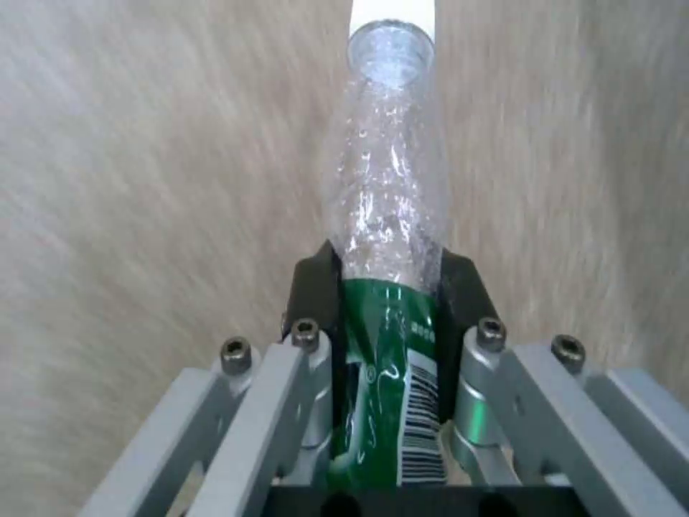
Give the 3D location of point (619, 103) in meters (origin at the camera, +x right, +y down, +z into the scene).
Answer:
(0.206, -0.088, 0.260)

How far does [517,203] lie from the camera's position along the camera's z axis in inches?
9.26

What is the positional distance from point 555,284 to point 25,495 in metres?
0.311

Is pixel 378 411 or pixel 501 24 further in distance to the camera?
pixel 501 24

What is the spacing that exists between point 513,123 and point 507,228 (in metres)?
0.062

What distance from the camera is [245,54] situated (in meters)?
0.242

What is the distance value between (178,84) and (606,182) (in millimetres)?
300

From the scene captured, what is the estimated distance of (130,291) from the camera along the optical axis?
7.93 inches

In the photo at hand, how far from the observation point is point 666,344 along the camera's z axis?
0.221 meters

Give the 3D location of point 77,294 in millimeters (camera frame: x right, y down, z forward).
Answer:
(-154, 15, 199)

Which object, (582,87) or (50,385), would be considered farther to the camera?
(582,87)

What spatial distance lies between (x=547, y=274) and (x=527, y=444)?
181mm

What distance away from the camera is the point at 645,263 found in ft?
0.762

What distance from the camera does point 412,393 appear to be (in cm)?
9.7

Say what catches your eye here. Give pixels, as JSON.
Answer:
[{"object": "clear bottle", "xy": [387, 237]}]

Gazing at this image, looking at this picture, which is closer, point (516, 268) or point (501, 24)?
point (516, 268)

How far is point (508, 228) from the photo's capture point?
0.756 ft

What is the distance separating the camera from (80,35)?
0.235 metres
